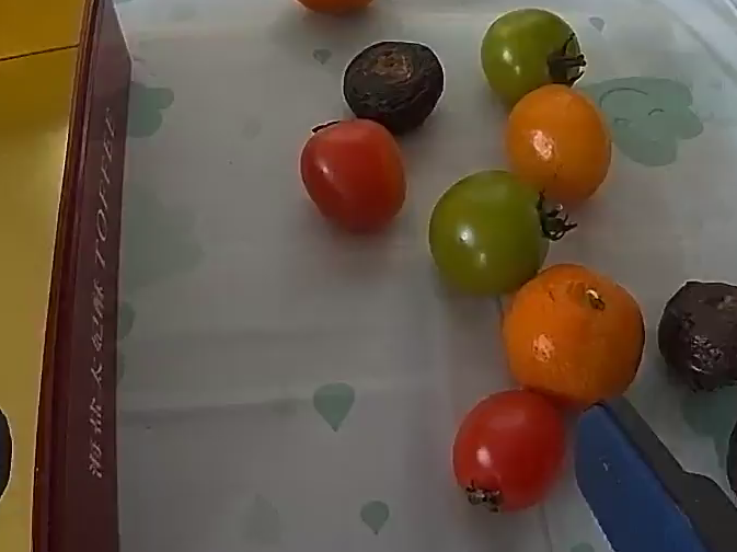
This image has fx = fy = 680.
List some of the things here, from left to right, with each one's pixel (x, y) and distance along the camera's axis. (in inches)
red tomato: [352, 170], 7.8 in
dark brown mushroom: [396, 85], 8.8 in
green tomato: [488, 234], 7.0 in
red tomato: [510, 447], 5.8 in
green tomato: [524, 50], 8.6 in
orange citrus fruit: [557, 142], 7.8 in
orange citrus fruit: [572, 333], 6.2 in

